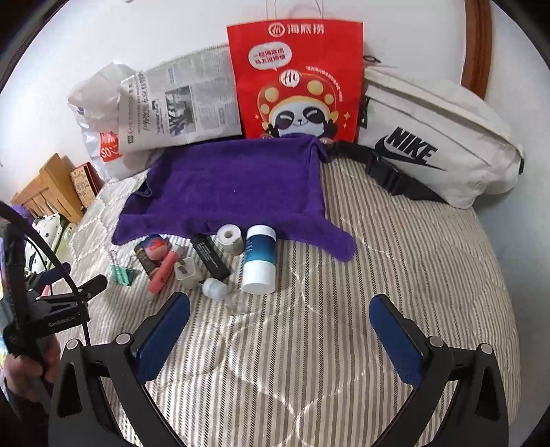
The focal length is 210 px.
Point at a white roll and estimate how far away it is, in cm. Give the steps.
Location: (230, 238)
Edges: (226, 224), (234, 254)
Apparent size = √((234 − 226)² + (254 − 224)²) = 31 px
Actual size ≈ 3.8 cm
Distance = focal length × actual size ÷ apparent size = 210 × 3.8 ÷ 31 = 25.7 cm
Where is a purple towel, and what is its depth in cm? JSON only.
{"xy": [199, 188], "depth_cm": 35.8}
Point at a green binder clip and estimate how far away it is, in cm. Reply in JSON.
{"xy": [123, 275], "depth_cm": 25.0}
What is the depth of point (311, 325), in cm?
20.9
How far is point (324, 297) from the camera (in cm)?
22.7
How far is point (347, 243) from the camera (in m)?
0.24
